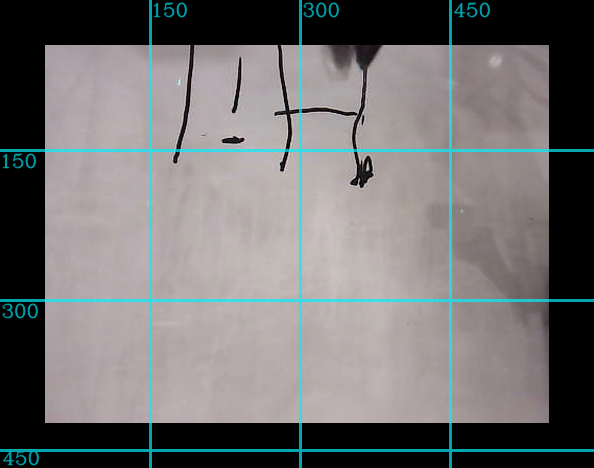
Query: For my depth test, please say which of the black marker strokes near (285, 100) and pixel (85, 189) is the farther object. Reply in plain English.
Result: That would be the black marker strokes near (285, 100).
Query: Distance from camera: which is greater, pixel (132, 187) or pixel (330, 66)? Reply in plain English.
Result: That would be pixel (330, 66).
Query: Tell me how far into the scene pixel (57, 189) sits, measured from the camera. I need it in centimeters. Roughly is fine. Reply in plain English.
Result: Roughly 33 centimetres from the viewpoint.
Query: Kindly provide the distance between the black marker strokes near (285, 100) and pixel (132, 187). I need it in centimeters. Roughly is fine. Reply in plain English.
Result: Roughly 14 centimetres in a straight line.
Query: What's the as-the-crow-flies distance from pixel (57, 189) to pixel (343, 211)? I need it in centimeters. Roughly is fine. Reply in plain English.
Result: Looks like 21 centimetres.
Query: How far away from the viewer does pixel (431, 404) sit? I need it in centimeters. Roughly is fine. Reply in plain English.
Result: 37 centimetres.
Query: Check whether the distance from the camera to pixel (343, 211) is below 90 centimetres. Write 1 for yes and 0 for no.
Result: 1
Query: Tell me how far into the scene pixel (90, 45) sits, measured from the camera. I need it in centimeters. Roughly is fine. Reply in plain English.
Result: Looks like 35 centimetres.
